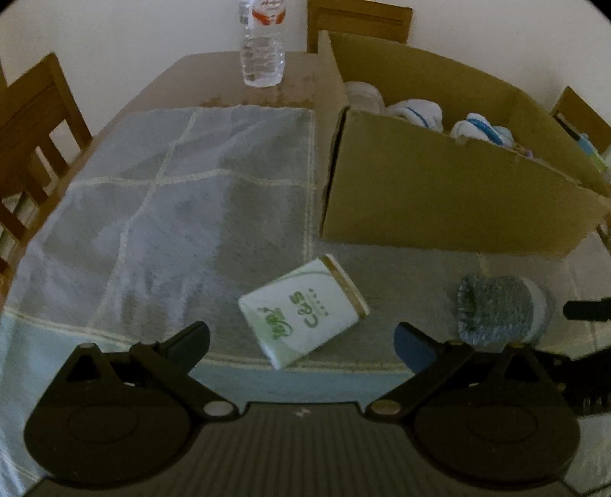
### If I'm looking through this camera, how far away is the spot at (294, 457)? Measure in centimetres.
Roughly 4.4 cm from the viewpoint.

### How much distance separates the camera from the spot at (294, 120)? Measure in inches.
Maybe 11.5 in.

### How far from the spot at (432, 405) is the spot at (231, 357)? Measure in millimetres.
They're about 121 mm apart.

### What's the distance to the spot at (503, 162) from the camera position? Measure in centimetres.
Around 12.4 cm.

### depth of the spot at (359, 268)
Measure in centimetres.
About 19.4 cm from the camera.

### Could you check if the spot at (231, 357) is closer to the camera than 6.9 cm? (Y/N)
N

